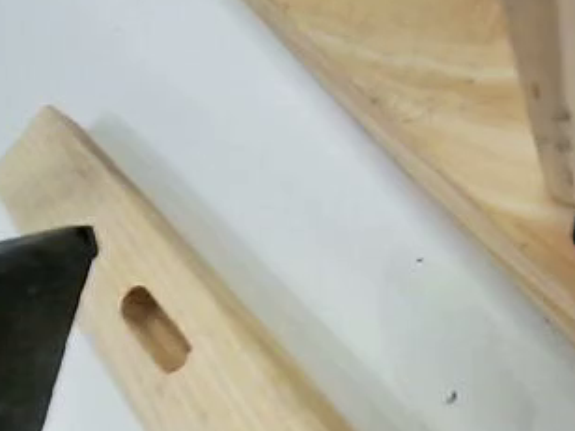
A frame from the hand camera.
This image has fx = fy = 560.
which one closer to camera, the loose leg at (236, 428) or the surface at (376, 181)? the loose leg at (236, 428)
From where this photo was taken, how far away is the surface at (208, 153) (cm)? ~22.6 cm
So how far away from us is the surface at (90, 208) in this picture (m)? ~0.202 m
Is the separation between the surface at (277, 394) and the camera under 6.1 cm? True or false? false
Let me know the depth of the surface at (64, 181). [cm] ~21.3 cm
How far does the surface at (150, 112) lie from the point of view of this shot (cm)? ~25.0 cm
